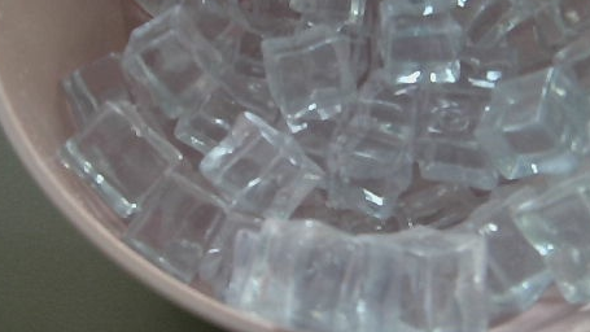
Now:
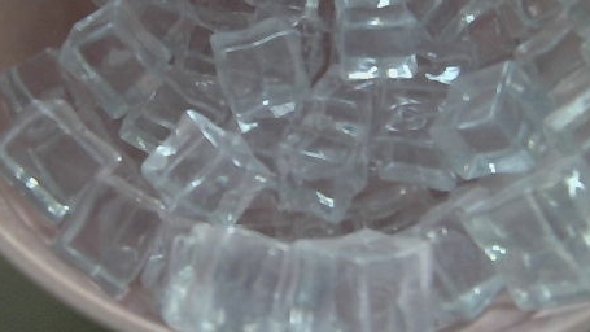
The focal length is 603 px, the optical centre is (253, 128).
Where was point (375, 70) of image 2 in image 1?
[418, 75]
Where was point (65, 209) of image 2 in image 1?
[131, 204]
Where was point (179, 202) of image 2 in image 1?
[239, 199]
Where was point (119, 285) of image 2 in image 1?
[183, 276]
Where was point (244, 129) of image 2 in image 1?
[294, 129]
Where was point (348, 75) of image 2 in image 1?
[394, 79]
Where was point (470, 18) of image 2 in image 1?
[509, 26]
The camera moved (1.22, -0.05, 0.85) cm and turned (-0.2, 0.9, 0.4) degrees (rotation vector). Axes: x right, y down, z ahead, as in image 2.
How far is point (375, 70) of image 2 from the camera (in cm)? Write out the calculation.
Match in image 1: (418, 75)
Lens distortion: small
With the camera's turn undone = (418, 75) rotated by (0.2, -0.9, -0.4) degrees = (408, 72)
Parallax in x = 408 - 375 = 33 px
Pixels from centre = 408 - 253 = 155 px
Depth = (focal length * move right - pixels from centre * move ahead) / parallax = (603 * 1.22 - 155 * 0.85) / 33 = (735.66 - 131.75) / 33 = 603.91 / 33 = 18.3 cm
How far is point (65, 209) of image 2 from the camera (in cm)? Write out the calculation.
Match in image 1: (131, 204)
Lens distortion: small
With the camera's turn undone = (131, 204) rotated by (0.2, -0.9, -0.4) degrees = (122, 203)
Parallax in x = 122 - 65 = 57 px
Pixels from centre = 122 - 253 = -131 px
Depth = (focal length * move right - pixels from centre * move ahead) / parallax = (603 * 1.22 - (-131) * 0.85) / 57 = (735.66 - (-111.35)) / 57 = 847.01 / 57 = 14.9 cm
